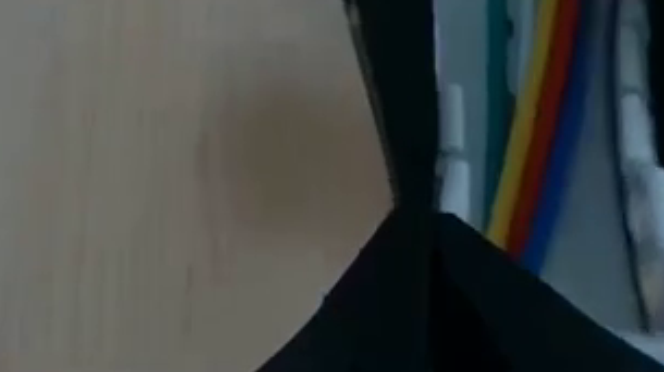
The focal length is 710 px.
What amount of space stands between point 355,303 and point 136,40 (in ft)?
0.468

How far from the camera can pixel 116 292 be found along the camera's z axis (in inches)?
6.65

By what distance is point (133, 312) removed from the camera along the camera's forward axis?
0.167m

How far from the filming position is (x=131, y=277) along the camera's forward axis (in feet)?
0.558

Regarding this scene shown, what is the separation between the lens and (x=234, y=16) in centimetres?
19.6

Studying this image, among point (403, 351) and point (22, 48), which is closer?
point (403, 351)

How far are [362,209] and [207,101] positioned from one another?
0.051 metres

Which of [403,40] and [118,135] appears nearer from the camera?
[403,40]

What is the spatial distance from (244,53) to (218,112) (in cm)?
1.9

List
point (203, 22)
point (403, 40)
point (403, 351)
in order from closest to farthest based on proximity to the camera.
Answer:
point (403, 351) < point (403, 40) < point (203, 22)

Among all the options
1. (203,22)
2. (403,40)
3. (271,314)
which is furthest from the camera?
(203,22)

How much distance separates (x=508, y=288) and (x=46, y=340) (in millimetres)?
123

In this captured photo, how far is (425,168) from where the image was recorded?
121 millimetres

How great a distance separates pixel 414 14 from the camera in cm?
11.0

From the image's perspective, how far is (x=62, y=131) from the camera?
0.186 meters

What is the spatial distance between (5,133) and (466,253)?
0.144 meters

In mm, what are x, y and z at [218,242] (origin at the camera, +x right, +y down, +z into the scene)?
(-27, 13, 172)

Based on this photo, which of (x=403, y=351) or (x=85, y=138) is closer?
(x=403, y=351)

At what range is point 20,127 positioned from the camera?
18.8 centimetres

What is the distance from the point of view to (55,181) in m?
0.181

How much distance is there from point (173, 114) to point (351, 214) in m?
0.054

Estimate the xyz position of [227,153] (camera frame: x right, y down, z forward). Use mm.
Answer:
(-26, -8, 180)

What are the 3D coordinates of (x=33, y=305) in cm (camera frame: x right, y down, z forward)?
(-6.9, 2.7, 16.9)
